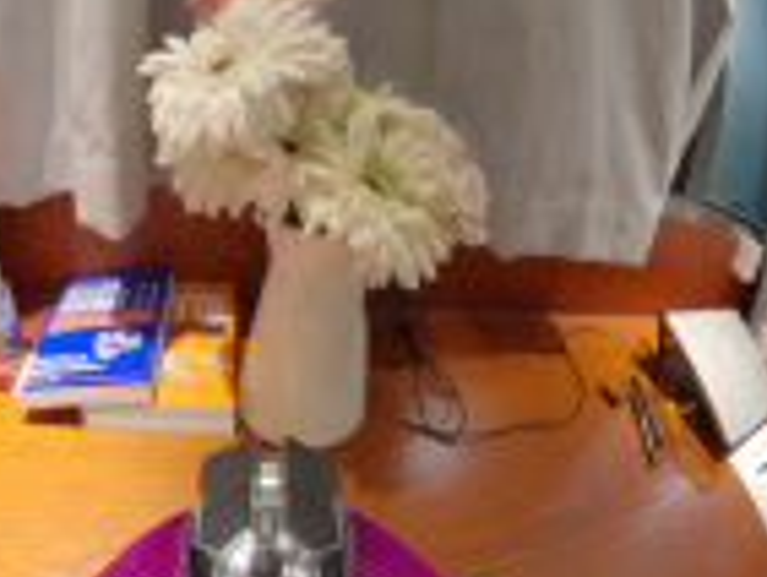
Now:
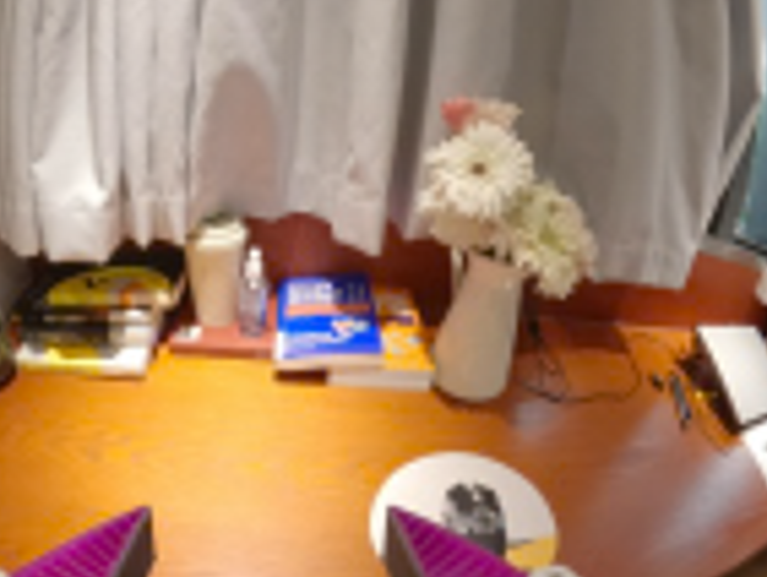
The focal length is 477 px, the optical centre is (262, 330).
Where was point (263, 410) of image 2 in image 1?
[1, 461]
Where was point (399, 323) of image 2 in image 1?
[202, 335]
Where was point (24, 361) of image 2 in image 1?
out of view
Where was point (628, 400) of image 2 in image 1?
[565, 427]
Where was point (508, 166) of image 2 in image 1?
[269, 48]
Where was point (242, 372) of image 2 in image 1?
out of view
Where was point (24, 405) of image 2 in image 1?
out of view
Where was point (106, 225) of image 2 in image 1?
out of view
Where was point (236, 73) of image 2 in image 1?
out of view
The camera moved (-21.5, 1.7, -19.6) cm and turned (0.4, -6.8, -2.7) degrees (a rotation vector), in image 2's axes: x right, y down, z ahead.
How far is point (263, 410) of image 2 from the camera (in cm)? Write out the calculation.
Match in image 1: (1, 461)
Lens distortion: too large to triangulate
Estimated depth ~ 62.4 cm
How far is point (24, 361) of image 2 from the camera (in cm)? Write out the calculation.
Match in image 1: out of view, so can't triangulate
Estimated depth ~ 67.1 cm
